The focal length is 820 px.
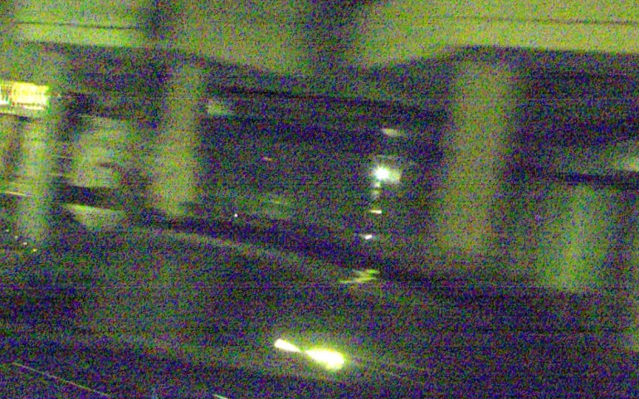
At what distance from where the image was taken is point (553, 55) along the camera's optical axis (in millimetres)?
6143

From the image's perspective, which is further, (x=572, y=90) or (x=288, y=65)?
(x=572, y=90)

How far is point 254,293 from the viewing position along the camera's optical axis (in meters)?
2.72

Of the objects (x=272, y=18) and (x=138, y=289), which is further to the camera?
(x=272, y=18)

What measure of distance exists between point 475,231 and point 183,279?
170 inches

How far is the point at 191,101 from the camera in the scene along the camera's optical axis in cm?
893

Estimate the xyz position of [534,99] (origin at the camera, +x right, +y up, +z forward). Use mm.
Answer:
(2694, 1198, 10027)

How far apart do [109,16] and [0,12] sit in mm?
4336

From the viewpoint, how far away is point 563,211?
10027 mm

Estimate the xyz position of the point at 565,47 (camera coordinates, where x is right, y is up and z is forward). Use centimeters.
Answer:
(183, 108, 594)

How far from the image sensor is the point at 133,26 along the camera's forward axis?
8.97m

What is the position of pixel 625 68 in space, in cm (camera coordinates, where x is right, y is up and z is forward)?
(234, 97, 608)

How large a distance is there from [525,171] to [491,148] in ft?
12.2

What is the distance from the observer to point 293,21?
8934 millimetres

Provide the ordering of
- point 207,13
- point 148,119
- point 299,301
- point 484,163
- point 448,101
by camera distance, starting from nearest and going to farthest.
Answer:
1. point 299,301
2. point 484,163
3. point 148,119
4. point 207,13
5. point 448,101

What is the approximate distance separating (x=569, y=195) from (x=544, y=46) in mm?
4286

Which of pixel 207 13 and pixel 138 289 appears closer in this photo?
pixel 138 289

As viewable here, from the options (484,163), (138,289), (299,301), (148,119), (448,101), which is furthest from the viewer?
(448,101)

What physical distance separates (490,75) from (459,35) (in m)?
0.42

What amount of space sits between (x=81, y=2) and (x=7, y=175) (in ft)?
17.7

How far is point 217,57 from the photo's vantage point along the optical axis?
874 centimetres

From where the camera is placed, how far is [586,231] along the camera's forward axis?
31.3 feet

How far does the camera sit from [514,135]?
33.3 feet
